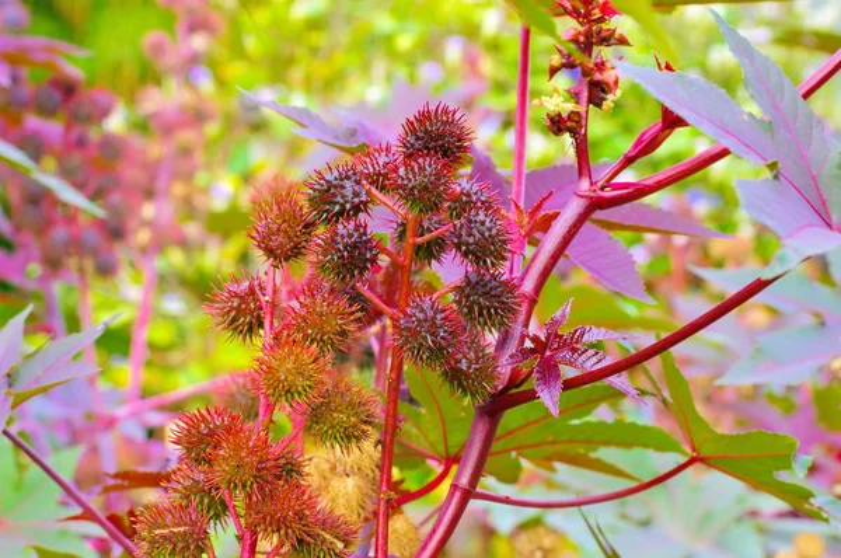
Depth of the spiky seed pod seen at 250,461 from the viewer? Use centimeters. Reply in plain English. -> The spiky seed pod seen at 250,461 lies at roughly 41.5 centimeters from the camera.
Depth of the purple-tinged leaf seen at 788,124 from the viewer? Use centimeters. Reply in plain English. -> The purple-tinged leaf seen at 788,124 lies at roughly 44.6 centimeters from the camera.
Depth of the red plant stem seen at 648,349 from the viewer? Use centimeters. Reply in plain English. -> The red plant stem seen at 648,349 lies at roughly 44.4 centimeters from the camera.
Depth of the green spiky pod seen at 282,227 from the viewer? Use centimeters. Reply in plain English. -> The green spiky pod seen at 282,227 lies at roughly 45.2 centimeters from the camera.
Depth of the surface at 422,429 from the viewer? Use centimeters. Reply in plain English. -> The surface at 422,429 lies at roughly 54.4 centimeters from the camera.
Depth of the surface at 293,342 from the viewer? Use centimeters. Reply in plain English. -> The surface at 293,342 lies at roughly 44.3 centimeters from the camera.
